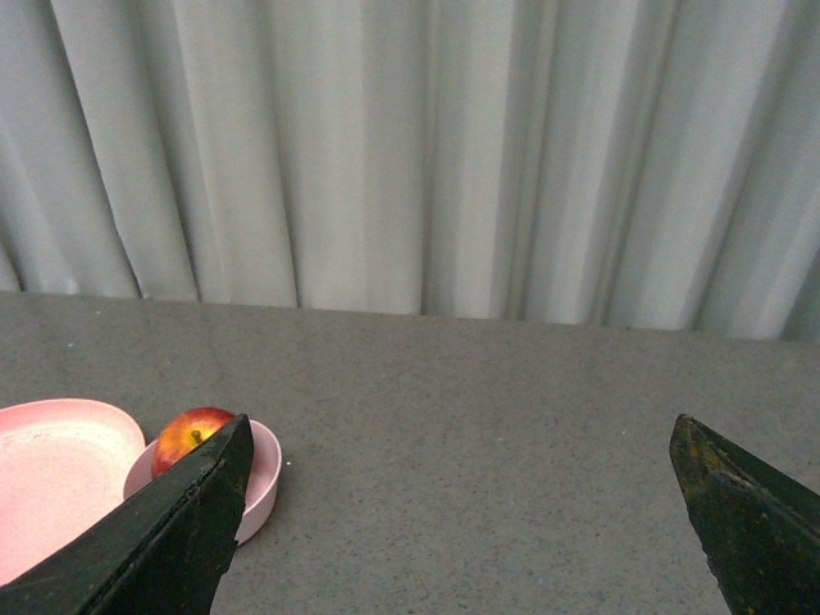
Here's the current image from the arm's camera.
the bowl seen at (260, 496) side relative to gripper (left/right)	left
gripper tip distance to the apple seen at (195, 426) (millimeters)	331
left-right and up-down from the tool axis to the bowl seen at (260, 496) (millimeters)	left: 121, then down: 241
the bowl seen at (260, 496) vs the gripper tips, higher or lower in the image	lower
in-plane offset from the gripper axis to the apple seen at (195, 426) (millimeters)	left: 169, then down: 192
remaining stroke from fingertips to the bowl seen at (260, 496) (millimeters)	186
